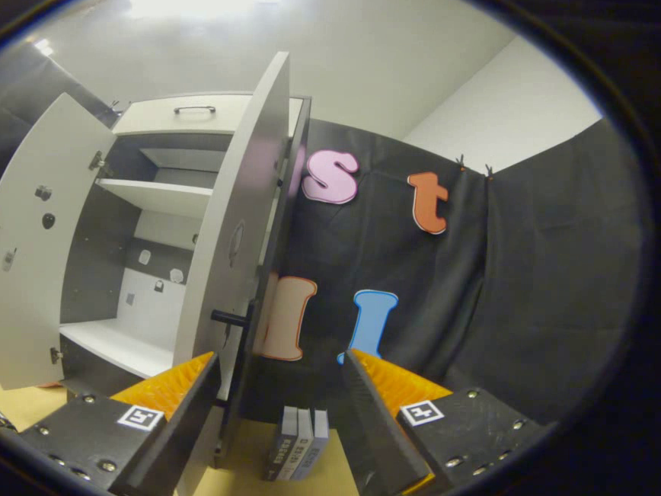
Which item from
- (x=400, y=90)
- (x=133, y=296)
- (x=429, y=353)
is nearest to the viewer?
(x=133, y=296)

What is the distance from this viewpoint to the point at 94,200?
39.2cm

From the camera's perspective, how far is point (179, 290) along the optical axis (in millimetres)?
615

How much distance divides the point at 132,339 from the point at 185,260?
0.327 m

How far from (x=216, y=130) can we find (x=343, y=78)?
1.175 meters

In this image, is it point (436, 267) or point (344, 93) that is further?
point (344, 93)

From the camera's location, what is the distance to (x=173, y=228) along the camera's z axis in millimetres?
638

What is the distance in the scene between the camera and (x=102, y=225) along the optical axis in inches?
17.66

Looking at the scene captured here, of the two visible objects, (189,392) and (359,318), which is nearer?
(189,392)

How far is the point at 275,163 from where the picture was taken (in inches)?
13.44

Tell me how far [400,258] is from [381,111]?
4.078 ft

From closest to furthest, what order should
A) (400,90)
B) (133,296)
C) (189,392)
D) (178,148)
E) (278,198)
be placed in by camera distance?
(189,392) < (278,198) < (178,148) < (133,296) < (400,90)

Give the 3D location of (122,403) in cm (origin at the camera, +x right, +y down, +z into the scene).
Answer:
(-7.8, 7.2, 5.0)

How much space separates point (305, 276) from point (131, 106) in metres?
0.787

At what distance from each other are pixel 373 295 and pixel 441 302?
0.809 feet

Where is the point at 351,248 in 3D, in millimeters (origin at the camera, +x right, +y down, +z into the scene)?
(66, 0, 752)

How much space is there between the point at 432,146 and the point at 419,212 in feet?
2.731

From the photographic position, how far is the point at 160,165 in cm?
60.7

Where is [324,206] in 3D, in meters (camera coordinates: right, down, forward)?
(-0.015, -0.149, 0.759)

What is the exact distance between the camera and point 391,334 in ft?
2.415

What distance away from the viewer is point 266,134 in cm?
22.9

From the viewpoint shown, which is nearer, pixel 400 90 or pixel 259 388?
pixel 259 388

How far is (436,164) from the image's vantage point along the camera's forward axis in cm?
85.9
